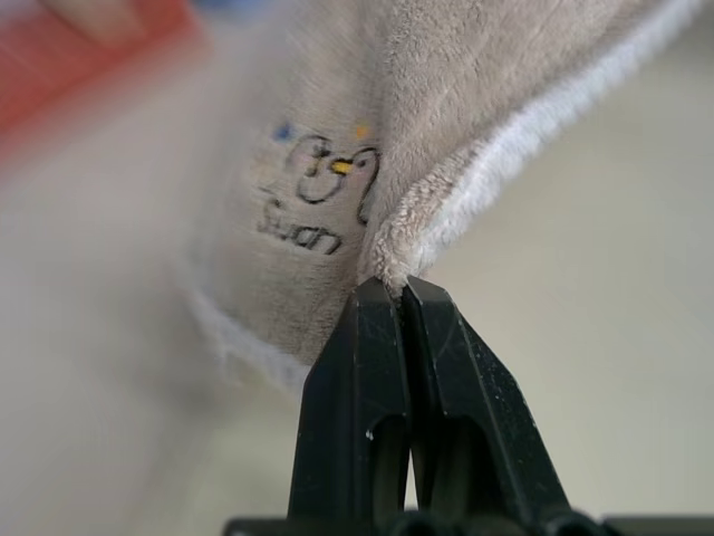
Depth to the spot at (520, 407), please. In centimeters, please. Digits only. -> 6.3
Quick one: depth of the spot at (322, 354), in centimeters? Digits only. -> 7.2
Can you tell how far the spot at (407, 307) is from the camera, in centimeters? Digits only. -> 8.1
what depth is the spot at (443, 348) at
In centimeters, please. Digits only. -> 6.8
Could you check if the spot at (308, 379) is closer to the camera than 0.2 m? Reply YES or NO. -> YES.
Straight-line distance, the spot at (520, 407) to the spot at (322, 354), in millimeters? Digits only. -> 31
